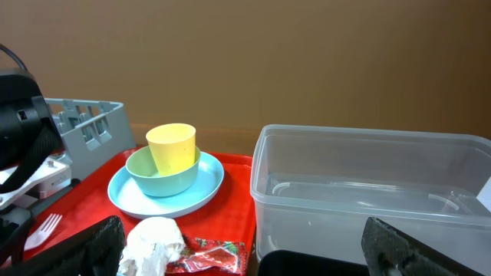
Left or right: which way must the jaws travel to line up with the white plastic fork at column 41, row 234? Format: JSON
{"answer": "left"}
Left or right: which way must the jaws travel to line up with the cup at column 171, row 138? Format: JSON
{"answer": "left"}
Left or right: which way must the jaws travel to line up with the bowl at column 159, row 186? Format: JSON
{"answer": "left"}
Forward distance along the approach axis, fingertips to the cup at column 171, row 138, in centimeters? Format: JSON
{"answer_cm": 28.2}
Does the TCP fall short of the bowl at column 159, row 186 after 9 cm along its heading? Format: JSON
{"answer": true}
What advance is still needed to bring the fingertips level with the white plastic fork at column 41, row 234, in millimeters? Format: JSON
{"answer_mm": 165}
